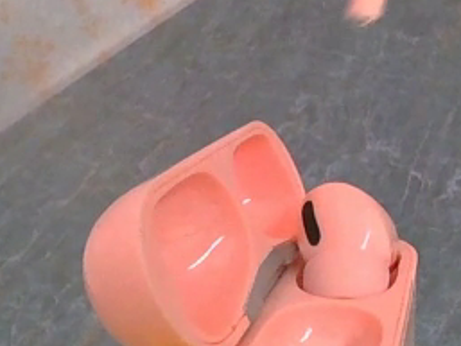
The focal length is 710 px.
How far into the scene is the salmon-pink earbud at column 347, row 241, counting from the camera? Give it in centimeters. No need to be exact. 10 centimeters
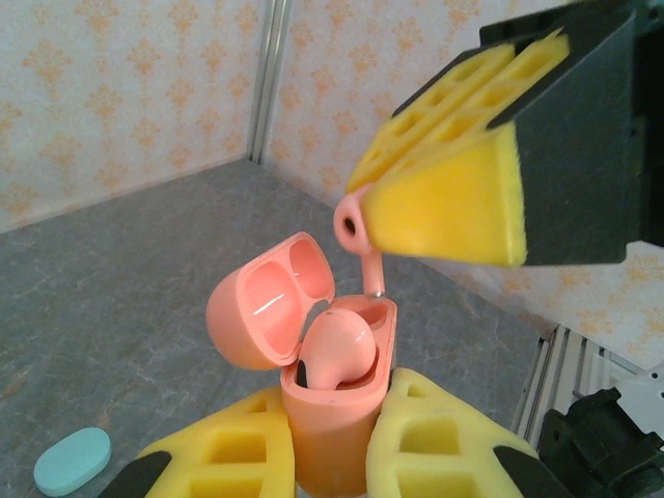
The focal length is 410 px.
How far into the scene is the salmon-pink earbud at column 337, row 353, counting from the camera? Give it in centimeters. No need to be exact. 8 centimeters
